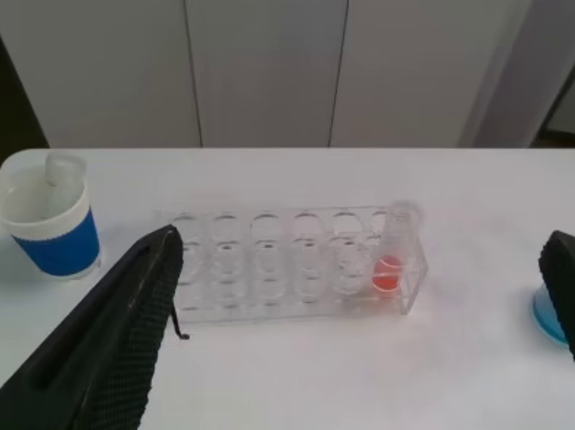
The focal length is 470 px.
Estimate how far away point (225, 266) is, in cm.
40.4
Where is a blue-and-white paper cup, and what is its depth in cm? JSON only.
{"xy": [38, 196], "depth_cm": 40.5}
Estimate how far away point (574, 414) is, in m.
0.412
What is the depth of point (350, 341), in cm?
43.6
